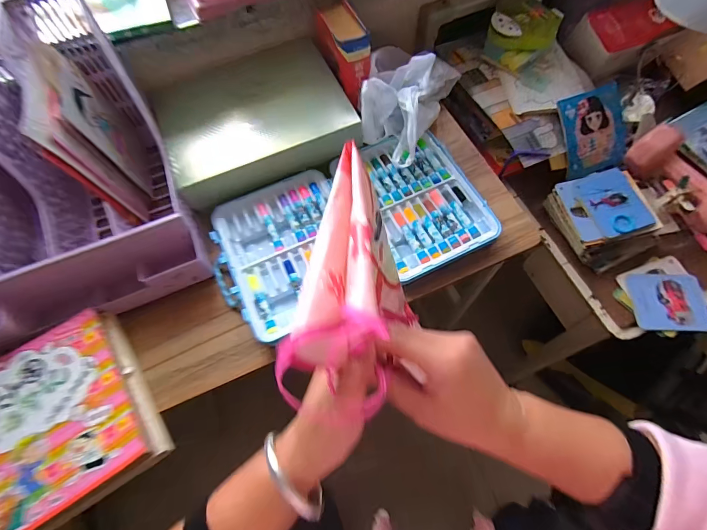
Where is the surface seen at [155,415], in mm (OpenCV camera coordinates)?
(-253, 192, 480)

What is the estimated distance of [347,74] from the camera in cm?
61.1

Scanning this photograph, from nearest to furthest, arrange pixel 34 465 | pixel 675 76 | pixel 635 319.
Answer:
pixel 34 465 → pixel 635 319 → pixel 675 76

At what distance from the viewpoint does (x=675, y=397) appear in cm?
96.5

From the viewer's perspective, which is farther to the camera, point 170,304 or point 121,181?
point 170,304

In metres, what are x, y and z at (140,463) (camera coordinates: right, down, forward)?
(-0.247, 0.231, 0.436)

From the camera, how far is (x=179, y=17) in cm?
57.3

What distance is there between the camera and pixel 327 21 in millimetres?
581

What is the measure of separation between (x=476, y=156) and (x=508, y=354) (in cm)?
73.7

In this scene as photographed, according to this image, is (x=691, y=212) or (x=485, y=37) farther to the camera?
(x=485, y=37)

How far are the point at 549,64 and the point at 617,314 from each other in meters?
0.51

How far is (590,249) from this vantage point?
2.164 feet

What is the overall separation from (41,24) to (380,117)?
484 millimetres

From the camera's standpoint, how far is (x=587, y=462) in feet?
0.84

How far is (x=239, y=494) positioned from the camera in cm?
27.2

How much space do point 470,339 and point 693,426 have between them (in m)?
1.00

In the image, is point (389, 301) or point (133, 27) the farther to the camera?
point (133, 27)

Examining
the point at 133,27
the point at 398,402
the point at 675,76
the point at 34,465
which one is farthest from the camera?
the point at 675,76

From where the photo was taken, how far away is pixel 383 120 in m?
0.64

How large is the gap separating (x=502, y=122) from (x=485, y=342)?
0.71 metres

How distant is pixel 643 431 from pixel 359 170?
0.30 meters

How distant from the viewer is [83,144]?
19.29 inches

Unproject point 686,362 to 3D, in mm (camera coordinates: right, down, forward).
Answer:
(892, 260, 1003)
